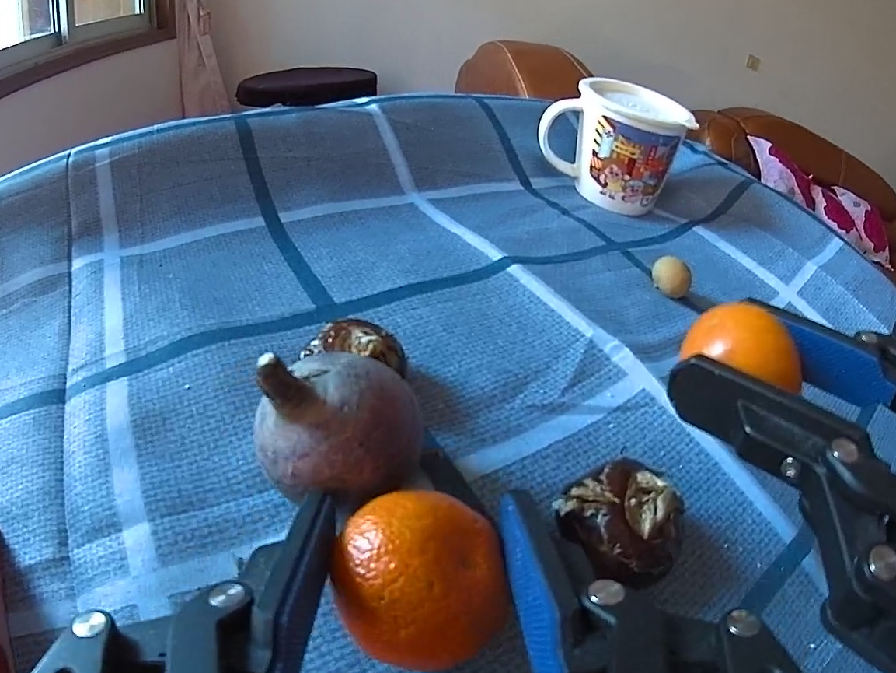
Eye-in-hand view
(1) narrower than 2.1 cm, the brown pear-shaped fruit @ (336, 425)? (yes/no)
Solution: No.
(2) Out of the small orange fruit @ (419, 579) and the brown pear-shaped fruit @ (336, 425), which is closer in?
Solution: The small orange fruit.
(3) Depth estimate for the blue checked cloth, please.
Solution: 20.0 cm.
